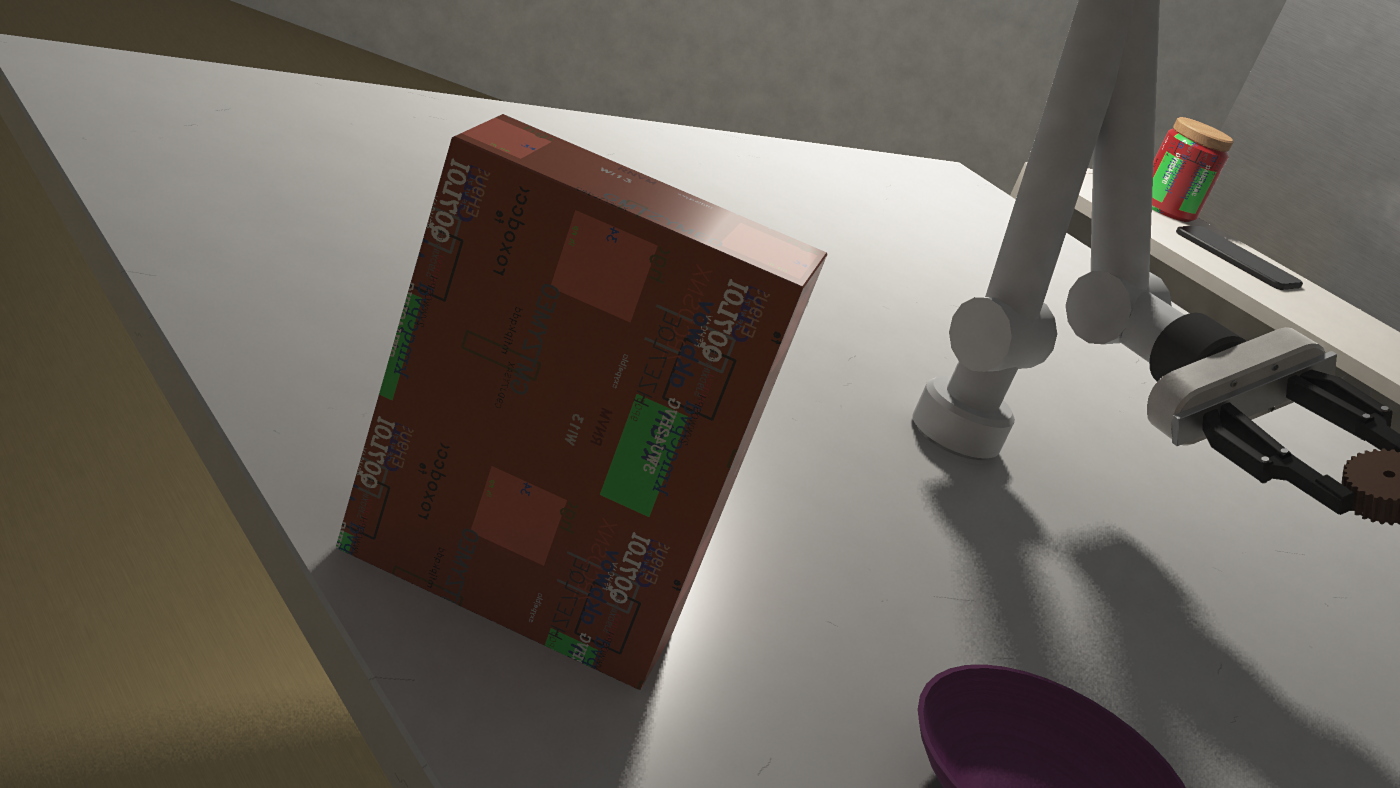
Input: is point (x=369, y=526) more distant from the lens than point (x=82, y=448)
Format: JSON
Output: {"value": false}
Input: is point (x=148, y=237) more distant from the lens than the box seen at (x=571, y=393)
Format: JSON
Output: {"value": true}
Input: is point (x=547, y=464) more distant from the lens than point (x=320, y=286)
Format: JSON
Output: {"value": false}
